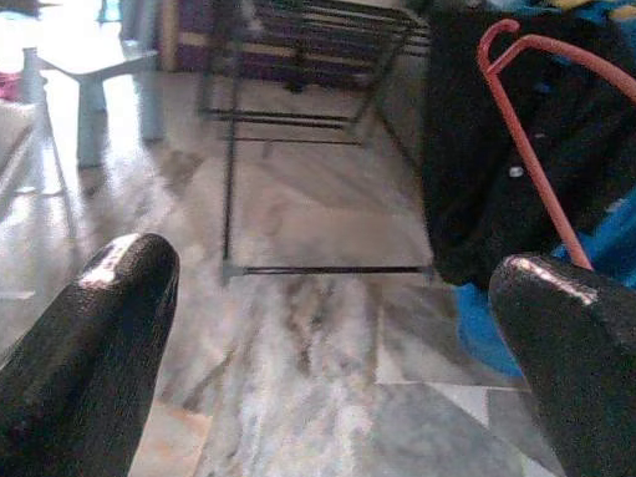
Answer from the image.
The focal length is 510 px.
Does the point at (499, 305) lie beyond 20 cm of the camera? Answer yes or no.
no
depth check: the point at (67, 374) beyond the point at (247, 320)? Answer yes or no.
no
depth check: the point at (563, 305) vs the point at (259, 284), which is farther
The point at (259, 284), it's more distant.
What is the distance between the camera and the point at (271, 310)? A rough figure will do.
The point at (271, 310) sits about 117 cm away.
